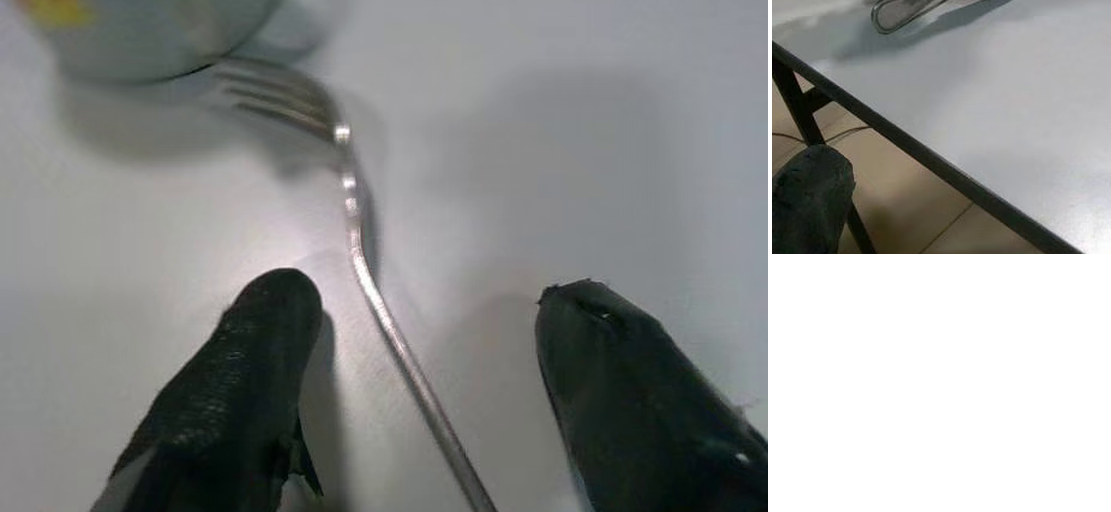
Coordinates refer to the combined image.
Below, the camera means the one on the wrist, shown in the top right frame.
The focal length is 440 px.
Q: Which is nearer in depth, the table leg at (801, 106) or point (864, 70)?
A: Point (864, 70)
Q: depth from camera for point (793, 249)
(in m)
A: Around 0.070 meters
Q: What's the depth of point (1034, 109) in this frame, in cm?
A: Around 23.4 centimeters
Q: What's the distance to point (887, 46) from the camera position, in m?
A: Around 0.299 meters
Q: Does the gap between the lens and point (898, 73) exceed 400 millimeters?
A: No
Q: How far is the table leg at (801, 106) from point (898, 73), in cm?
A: Around 39.1 centimeters
